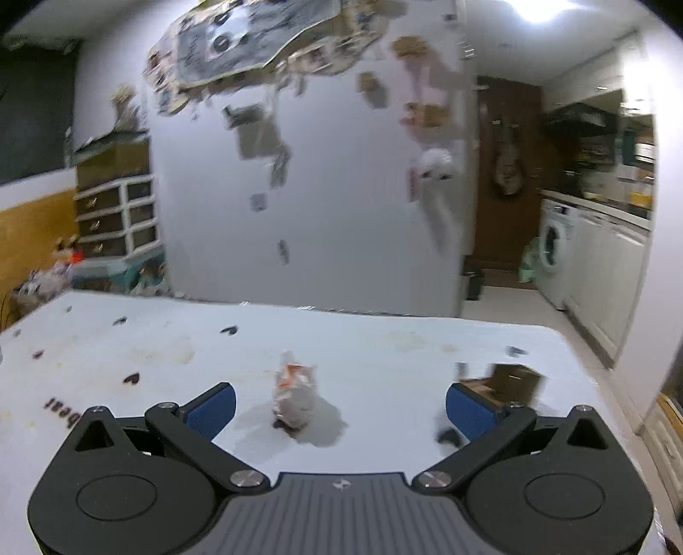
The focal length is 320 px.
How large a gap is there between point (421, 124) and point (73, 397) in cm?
99.2

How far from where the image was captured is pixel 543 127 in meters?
2.190

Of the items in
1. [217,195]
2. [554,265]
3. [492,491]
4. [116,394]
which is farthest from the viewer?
[554,265]

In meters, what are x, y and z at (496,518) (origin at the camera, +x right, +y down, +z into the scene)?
(0.027, 0.036, 0.042)

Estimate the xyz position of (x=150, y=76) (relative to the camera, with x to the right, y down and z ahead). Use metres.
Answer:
(-0.762, -0.939, 0.835)

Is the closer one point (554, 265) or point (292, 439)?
point (292, 439)

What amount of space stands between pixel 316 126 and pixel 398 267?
51.3 centimetres

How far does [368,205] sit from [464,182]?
302mm

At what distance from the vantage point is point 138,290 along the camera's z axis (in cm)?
103.2

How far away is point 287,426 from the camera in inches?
11.61

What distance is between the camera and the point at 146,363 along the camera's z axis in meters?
0.389

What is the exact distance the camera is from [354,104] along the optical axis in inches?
31.33

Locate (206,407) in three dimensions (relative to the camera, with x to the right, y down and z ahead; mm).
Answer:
(-55, 39, 118)

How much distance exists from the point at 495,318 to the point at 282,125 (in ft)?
6.066

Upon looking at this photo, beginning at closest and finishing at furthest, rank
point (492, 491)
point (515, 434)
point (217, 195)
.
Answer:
point (492, 491) < point (515, 434) < point (217, 195)

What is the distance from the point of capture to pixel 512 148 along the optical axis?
92.56 inches

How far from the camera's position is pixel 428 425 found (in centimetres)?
28.8

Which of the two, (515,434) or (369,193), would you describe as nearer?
(515,434)

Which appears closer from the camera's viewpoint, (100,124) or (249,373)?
(249,373)

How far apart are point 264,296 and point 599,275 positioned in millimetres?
1933

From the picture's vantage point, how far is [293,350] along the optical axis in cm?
41.8

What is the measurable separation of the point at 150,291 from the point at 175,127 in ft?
2.129

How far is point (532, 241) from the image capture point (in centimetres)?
251.2
